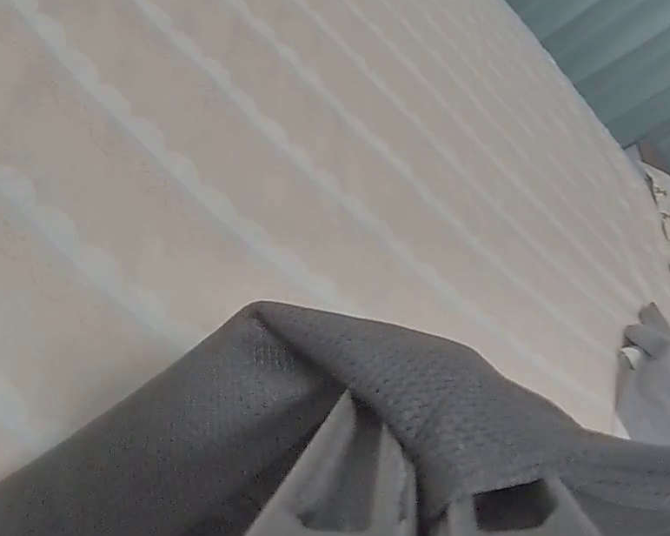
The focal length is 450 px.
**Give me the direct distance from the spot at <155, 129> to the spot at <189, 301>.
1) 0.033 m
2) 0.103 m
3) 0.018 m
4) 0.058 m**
2

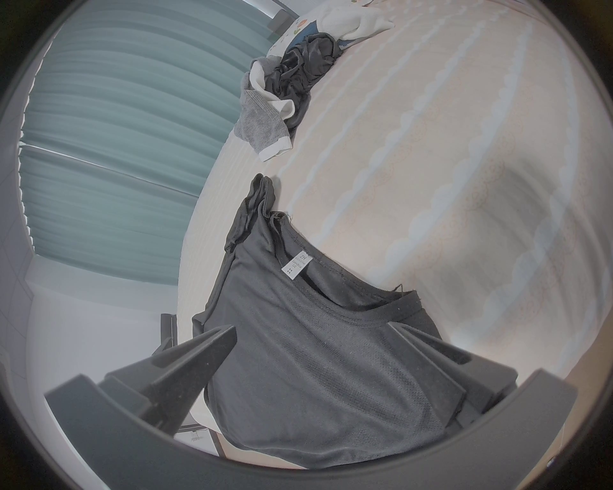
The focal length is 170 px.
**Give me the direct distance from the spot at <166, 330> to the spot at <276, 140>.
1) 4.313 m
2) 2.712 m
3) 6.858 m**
2

